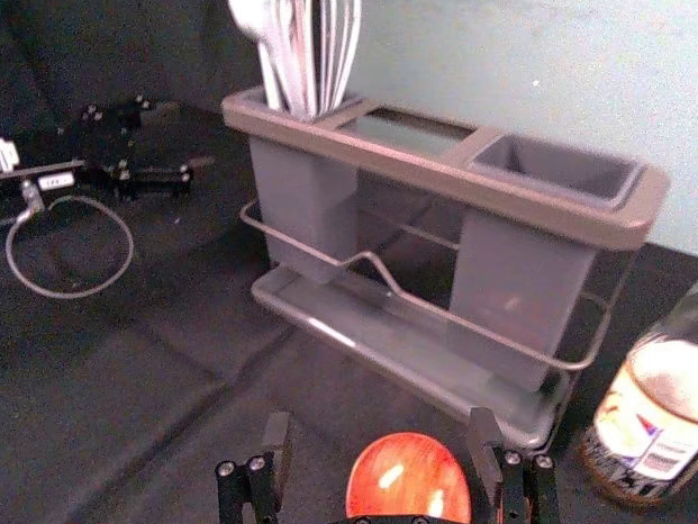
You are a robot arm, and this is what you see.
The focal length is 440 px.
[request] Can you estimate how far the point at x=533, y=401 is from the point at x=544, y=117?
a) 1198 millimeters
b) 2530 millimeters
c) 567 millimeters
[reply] c)
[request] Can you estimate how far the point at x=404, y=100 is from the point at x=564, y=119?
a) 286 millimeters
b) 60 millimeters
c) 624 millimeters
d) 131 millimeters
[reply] a)
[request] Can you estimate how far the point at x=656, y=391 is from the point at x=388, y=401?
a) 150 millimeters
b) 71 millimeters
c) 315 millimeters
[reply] a)
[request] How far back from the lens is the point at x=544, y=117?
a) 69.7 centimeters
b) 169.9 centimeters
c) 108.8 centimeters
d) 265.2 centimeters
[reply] a)
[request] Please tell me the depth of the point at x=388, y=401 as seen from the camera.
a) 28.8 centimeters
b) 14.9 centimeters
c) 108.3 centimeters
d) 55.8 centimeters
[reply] a)
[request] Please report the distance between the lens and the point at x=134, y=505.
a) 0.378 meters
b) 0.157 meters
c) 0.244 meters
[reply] c)
